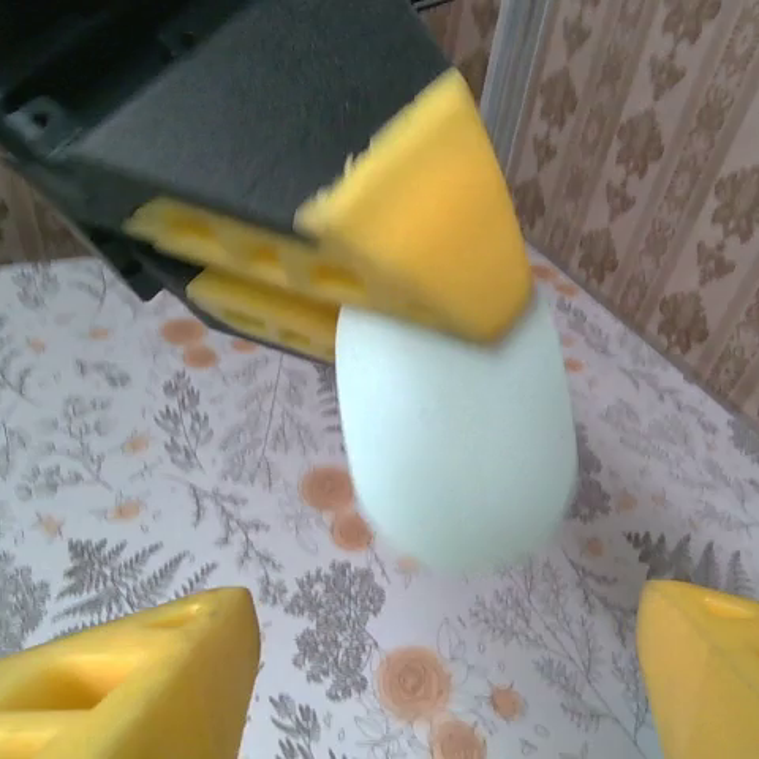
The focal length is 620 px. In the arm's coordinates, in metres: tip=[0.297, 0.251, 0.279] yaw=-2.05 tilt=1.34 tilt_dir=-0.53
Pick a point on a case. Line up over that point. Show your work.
Case: at (456, 435)
Spot straight below the gripper: below the picture
Error right in the picture ≈ -0.001 m
Error up in the picture ≈ 0.023 m
Picture right, in the arm's axes = (cos(yaw), sin(yaw)) = (cos(-2.05), sin(-2.05)) = (-0.461, -0.887)
Picture up, in the arm's axes = (-sin(yaw), cos(yaw)) = (0.887, -0.461)
Move = error right · picture right + error up · picture up = -0.001 · (-0.461, -0.887) + 0.023 · (0.887, -0.461) = (0.021, -0.010) m
Goal = tip + move = (0.297, 0.251) + (0.021, -0.010) = (0.318, 0.241) m
Length of the move = √(0.021² + (-0.010)²) = 0.023 m
Lined up to begin with (within 0.02 m)? 0.023 ≥ 0.02, so no
